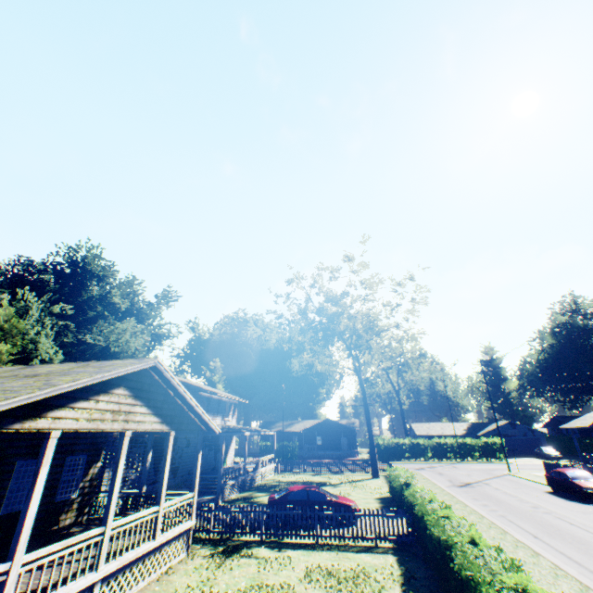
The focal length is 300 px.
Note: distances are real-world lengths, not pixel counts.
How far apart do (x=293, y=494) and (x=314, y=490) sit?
3.81 feet

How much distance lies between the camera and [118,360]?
1018cm

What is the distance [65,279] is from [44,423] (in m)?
44.8

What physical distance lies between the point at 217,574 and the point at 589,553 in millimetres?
13994

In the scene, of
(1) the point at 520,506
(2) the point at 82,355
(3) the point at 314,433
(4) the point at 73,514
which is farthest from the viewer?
(3) the point at 314,433

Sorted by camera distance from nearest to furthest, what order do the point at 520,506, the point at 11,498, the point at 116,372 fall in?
the point at 116,372, the point at 11,498, the point at 520,506

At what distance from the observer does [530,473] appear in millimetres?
31234

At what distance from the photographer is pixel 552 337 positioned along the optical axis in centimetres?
7250

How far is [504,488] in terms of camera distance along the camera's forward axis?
23.8 meters

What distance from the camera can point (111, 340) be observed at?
36250mm

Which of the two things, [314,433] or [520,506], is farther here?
[314,433]

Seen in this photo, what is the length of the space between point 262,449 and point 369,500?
34.5 m

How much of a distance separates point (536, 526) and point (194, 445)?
24.3 m

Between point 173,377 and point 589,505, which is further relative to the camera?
point 589,505

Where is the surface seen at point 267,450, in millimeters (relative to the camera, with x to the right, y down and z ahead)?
(-4996, 26406, 50750)

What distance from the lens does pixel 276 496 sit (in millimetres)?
16078

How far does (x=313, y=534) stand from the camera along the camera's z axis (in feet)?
42.8

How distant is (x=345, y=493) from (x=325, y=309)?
1646 centimetres

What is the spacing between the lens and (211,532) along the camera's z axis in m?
13.8

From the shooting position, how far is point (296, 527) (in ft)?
43.6

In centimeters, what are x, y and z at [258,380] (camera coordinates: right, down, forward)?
(-983, 2144, 7581)

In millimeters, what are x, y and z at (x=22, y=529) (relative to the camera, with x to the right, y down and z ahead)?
(-5728, 4875, 6203)
